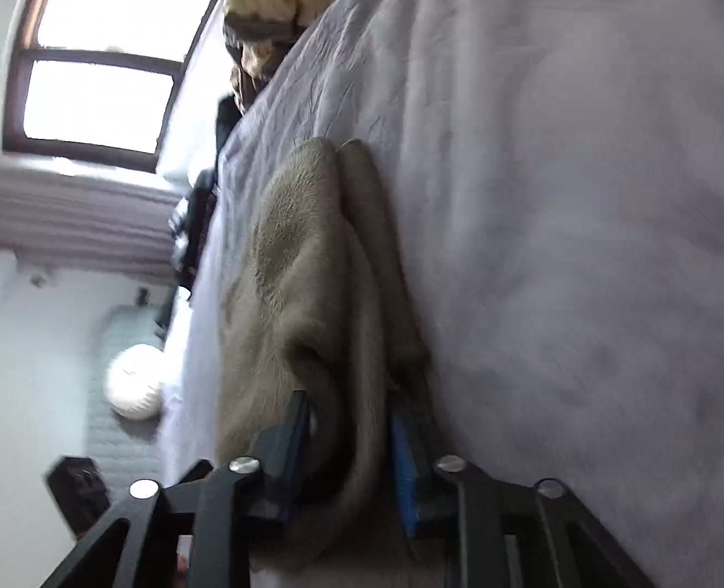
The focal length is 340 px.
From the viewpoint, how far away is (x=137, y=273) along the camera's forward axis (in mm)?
2168

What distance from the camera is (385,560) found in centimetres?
10.9

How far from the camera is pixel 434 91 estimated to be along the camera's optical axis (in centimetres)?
14.4

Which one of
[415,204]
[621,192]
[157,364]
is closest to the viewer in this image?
[621,192]

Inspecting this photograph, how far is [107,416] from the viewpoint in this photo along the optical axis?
1224 mm

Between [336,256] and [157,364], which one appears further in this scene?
[157,364]

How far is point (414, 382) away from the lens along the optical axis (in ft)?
0.42

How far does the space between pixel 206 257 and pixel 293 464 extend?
80.8 cm

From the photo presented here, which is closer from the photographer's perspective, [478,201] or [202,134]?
[478,201]

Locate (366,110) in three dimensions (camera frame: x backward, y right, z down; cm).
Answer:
(-22.2, 0.5, -13.4)

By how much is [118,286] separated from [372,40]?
254.0 cm

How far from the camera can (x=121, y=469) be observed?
1090mm

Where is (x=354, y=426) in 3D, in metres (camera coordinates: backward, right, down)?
(-0.111, -0.002, 0.046)

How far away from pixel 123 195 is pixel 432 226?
2.22m

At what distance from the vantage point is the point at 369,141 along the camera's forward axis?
0.21 metres

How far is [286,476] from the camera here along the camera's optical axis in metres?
0.07

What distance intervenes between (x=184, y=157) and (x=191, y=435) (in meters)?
1.76

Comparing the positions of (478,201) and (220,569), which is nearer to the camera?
(220,569)

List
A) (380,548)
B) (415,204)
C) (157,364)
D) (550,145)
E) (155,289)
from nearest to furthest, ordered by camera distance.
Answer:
(550,145)
(380,548)
(415,204)
(157,364)
(155,289)

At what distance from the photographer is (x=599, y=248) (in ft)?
0.22

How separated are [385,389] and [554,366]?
0.06m

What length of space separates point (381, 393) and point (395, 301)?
4.4cm

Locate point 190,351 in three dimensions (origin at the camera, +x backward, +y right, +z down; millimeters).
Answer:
(-722, -407, 132)
